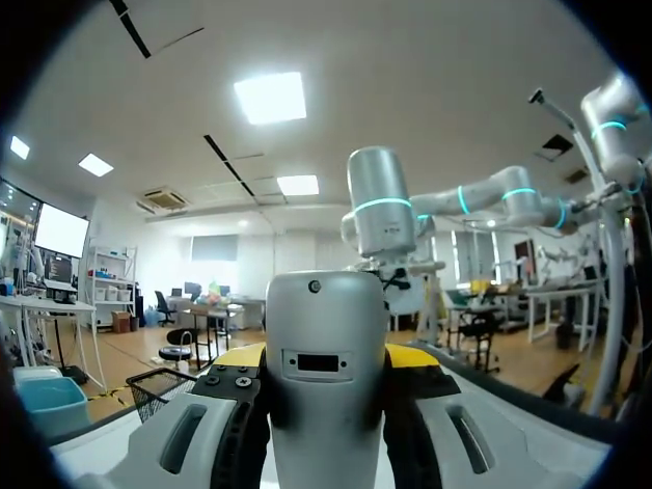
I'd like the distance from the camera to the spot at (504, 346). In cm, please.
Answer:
~208.2 centimeters
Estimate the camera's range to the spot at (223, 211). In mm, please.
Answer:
~4044 millimeters
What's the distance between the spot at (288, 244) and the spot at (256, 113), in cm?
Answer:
~345.8 centimeters
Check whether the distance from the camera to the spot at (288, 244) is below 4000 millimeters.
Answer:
no
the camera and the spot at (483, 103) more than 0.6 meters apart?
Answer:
yes
